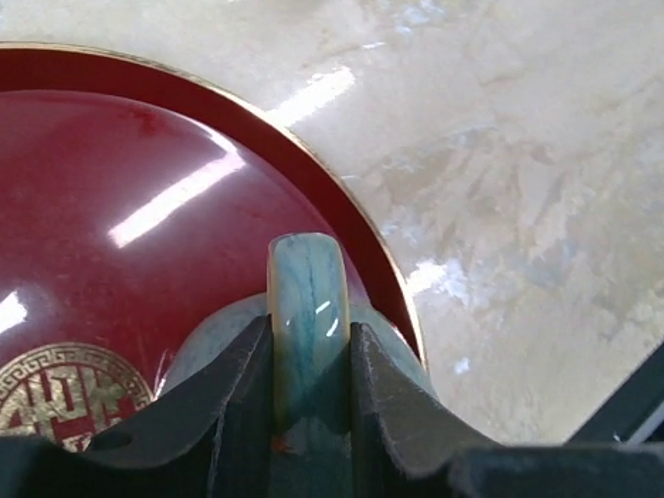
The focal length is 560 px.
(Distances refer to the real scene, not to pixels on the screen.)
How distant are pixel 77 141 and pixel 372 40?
0.475 ft

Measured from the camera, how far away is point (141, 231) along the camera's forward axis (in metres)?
0.238

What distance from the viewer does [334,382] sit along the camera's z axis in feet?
0.422

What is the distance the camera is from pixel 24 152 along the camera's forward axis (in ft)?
0.747

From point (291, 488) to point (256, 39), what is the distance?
0.666 ft

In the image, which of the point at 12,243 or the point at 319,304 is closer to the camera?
the point at 319,304

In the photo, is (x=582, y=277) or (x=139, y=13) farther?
(x=582, y=277)

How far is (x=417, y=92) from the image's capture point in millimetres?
277

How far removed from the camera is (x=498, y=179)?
0.940 ft

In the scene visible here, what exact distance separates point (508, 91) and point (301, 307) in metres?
0.213

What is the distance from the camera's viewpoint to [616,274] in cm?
30.3

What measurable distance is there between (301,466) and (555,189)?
226 mm

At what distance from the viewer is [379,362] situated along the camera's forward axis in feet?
0.360

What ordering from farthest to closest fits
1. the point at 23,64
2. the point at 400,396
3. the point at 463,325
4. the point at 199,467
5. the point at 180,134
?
1. the point at 463,325
2. the point at 180,134
3. the point at 23,64
4. the point at 400,396
5. the point at 199,467

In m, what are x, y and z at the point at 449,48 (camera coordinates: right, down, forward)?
(0.060, -0.103, 0.282)

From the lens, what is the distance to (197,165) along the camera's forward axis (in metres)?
0.244

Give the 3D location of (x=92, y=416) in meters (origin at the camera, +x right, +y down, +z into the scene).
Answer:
(-0.099, 0.069, 0.230)

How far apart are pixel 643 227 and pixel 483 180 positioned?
0.105 metres

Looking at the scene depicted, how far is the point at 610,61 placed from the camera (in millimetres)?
307

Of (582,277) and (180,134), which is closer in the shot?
(180,134)

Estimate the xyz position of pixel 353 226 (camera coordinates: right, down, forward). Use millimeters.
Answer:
(10, -10, 244)

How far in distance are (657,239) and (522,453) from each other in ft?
1.080

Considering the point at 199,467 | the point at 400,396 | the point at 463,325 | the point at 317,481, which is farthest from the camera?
the point at 463,325
